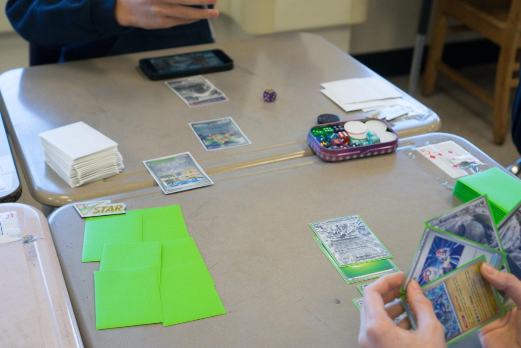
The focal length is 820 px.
<question>Measure longest side of the black smartphone. Report lengths in cm. Roughly is fine. Return JSON.</question>
<answer>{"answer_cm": 14}</answer>
<question>What width must the gripper clear to close on the green paper square at [127, 297] (cm)? Roughly is fine. Return JSON.</question>
<answer>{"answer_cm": 7}</answer>
<question>If you measured straight from the green paper square at [127, 297] to the black smartphone at [186, 64] with a ruler, what would you get (cm)? Roughly is fine. Return JSON.</question>
<answer>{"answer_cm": 53}</answer>
<question>How far back from the lens is the black smartphone (cm)? Roughly is fine. Return JSON.</question>
<answer>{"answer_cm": 126}</answer>
